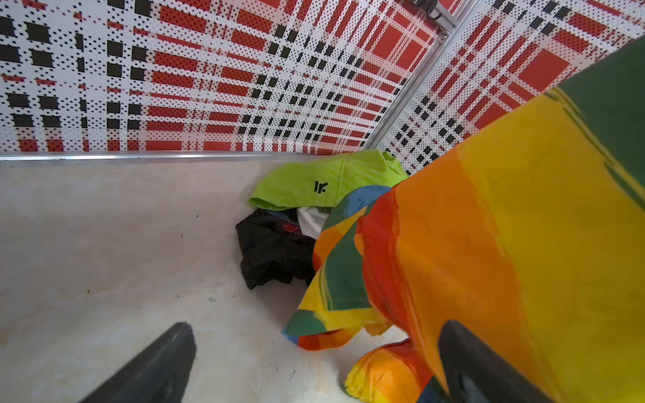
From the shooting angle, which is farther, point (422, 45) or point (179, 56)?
point (422, 45)

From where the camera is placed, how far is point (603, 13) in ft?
1.782

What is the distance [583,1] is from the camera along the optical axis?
0.560 meters

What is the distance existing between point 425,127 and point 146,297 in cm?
82.9

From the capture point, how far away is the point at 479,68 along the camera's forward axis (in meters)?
0.711

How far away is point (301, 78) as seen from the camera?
604 mm

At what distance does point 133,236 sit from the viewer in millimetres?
381

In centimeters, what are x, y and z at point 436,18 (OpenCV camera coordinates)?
(28.3, -42.8, 63.0)

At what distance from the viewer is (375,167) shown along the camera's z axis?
0.548 meters

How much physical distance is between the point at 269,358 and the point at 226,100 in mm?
468

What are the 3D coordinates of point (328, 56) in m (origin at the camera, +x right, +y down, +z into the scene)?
(0.014, -0.321, 0.594)

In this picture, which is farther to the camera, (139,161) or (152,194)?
(139,161)

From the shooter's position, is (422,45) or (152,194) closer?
(152,194)

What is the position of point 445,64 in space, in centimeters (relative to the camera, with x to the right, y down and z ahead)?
(37.3, -38.9, 76.9)

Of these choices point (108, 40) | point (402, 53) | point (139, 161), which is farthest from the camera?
point (402, 53)

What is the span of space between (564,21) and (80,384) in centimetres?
103.4

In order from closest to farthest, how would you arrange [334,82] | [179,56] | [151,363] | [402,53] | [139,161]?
[151,363]
[179,56]
[139,161]
[334,82]
[402,53]

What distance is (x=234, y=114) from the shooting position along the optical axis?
1.905 feet

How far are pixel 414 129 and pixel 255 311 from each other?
728 millimetres

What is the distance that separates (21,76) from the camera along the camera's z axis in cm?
33.7

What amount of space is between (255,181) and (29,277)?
0.366m

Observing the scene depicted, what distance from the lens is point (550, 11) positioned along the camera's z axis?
59.8 centimetres

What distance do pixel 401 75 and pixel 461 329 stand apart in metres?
0.833
